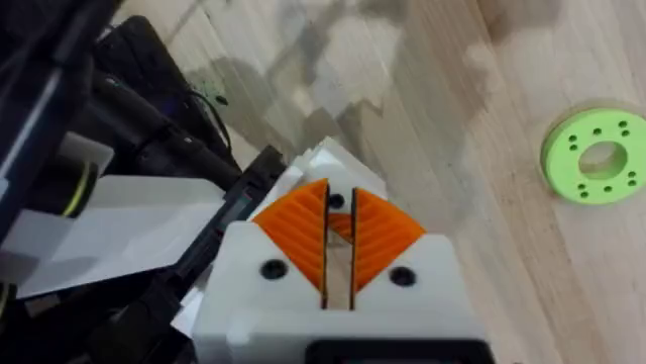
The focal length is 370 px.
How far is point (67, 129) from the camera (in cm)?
10.2
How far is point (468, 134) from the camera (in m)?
0.361
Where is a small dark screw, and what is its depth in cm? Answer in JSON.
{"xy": [275, 267], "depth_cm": 12.5}
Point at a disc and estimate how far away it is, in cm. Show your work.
Position in the image: (593, 180)
Edge pixels: (593, 108), (593, 203)
Apparent size = 203 - 108 = 95 px
True size ≈ 8.9 cm
Distance = focal length × true size / apparent size = 370 × 8.9 / 95 = 34.7 cm
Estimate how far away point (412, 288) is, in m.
0.115
